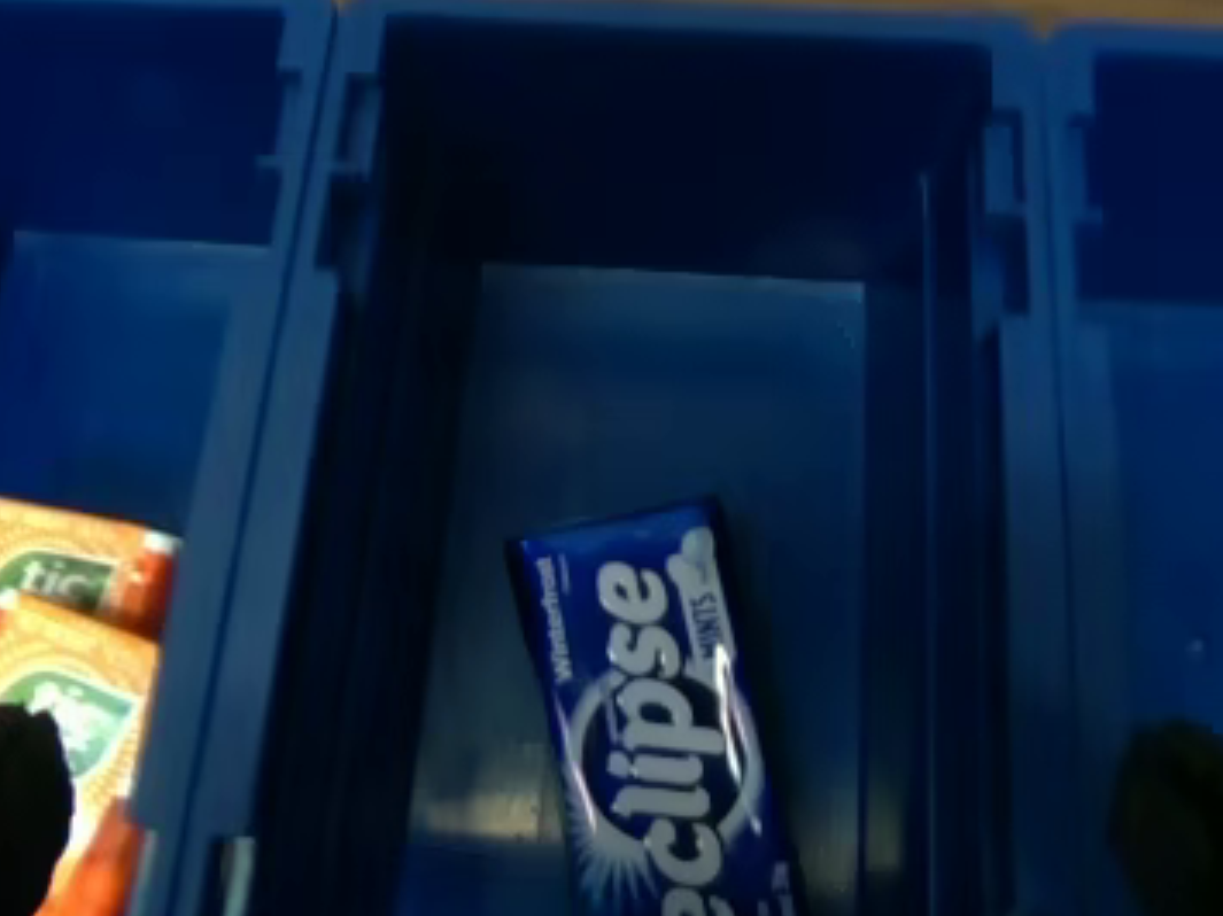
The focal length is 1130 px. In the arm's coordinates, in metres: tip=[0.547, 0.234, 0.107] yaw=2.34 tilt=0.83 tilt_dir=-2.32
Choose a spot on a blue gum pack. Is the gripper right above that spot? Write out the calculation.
Blue gum pack: pixel (663, 724)
Where the gripper would land: (630, 741)
Gap right in the image: about 0.006 m
Gap up in the image: about 0.003 m
Image right, in the arm's axes = (cos(yaw), sin(yaw)) = (cos(2.34), sin(2.34)) = (-0.696, 0.718)
Image up, in the arm's axes = (-sin(yaw), cos(yaw)) = (-0.718, -0.696)
Move = gap right * image right + gap up * image up = 0.006 * (-0.696, 0.718) + 0.003 * (-0.718, -0.696) = (-0.006, 0.002) m
Goal = tip + move = (0.547, 0.234) + (-0.006, 0.002) = (0.541, 0.236) m
Length of the move = sqrt((-0.006)^2 + 0.002^2) = 0.006 m
Lined up (within 0.02 m)? 0.006 < 0.02, so yes
